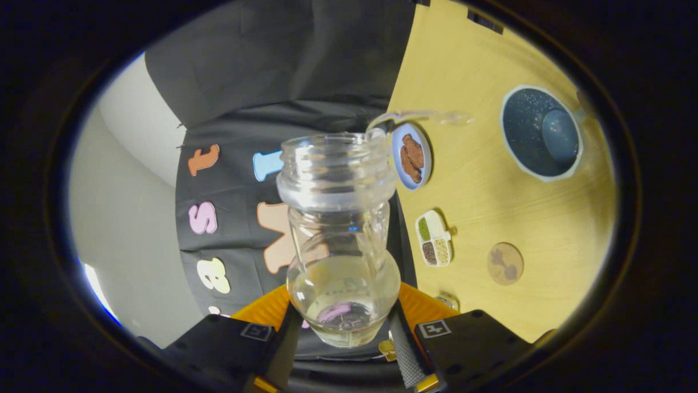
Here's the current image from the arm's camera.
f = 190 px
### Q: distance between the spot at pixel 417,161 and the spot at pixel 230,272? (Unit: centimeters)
Approximately 94.5 centimeters

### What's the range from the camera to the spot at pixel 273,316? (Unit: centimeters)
Approximately 7.9 centimeters

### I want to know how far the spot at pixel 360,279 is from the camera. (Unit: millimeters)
Approximately 90 millimeters

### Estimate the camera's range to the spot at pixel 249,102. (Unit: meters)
Approximately 0.875 meters

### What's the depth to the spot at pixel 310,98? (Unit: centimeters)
Approximately 89.5 centimeters

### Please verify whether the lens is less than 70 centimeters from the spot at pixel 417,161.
Yes

